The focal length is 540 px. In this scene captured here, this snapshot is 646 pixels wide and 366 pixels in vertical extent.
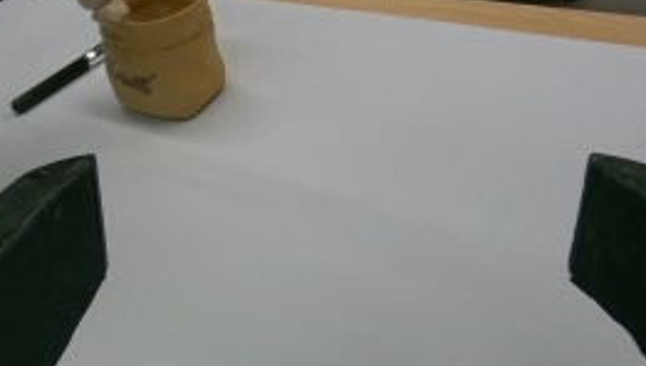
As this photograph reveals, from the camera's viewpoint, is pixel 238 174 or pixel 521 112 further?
pixel 521 112

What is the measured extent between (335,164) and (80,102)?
21.9cm

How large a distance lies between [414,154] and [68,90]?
0.288 m

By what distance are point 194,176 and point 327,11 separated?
0.240 m

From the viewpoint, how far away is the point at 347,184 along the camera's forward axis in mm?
311

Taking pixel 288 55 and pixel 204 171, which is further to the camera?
pixel 288 55

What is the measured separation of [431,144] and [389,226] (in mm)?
73

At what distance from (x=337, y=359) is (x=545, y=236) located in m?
0.119

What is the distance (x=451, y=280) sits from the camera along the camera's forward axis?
0.256m

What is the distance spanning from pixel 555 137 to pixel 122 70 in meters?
0.280

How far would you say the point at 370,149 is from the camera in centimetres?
33.2

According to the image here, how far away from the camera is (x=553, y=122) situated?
0.337m

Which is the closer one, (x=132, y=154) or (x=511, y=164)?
(x=511, y=164)

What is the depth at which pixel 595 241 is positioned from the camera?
0.094 meters

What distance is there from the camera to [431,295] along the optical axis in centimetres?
25.1

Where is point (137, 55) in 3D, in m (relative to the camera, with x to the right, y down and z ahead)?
(-0.122, -0.084, 0.341)

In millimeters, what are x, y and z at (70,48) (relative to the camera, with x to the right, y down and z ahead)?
(-240, -128, 487)

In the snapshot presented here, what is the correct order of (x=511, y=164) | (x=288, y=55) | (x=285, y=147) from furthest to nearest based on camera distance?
(x=288, y=55), (x=285, y=147), (x=511, y=164)

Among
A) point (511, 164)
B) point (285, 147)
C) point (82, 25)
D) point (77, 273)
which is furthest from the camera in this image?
point (82, 25)

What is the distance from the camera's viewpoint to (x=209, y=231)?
0.957ft

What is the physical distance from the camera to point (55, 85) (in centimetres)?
42.1

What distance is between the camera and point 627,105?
34.2cm

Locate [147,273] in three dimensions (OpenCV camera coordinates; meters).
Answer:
(-0.090, 0.046, 0.274)
